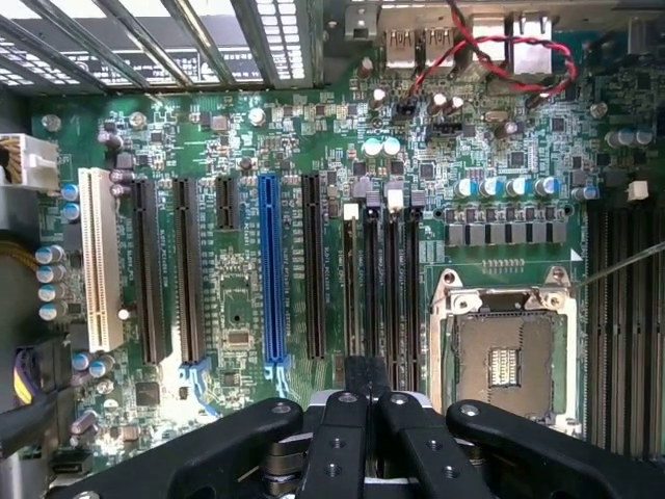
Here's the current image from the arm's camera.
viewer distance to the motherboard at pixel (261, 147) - 8 inches
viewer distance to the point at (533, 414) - 8 inches
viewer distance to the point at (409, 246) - 8 inches
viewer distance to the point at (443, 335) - 8 inches
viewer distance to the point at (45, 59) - 6 inches
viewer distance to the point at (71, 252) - 8 inches
